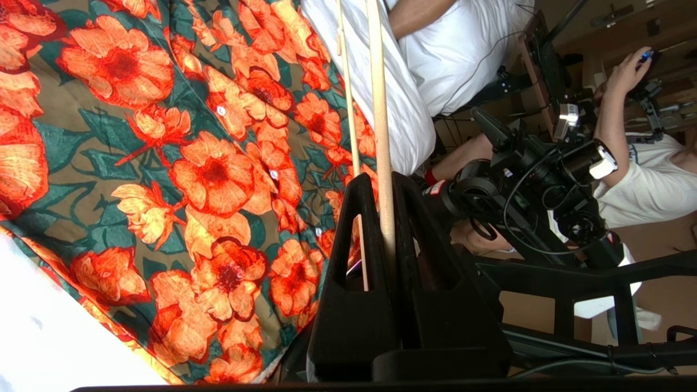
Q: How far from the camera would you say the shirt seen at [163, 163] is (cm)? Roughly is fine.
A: 38 cm.
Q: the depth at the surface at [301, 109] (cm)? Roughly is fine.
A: 55 cm.
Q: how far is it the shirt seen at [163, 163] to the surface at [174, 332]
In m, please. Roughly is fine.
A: 0.18 m.
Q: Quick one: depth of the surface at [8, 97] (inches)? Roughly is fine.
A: 12 in.
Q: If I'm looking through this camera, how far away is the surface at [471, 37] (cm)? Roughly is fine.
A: 131 cm.
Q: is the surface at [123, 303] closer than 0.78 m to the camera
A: Yes.
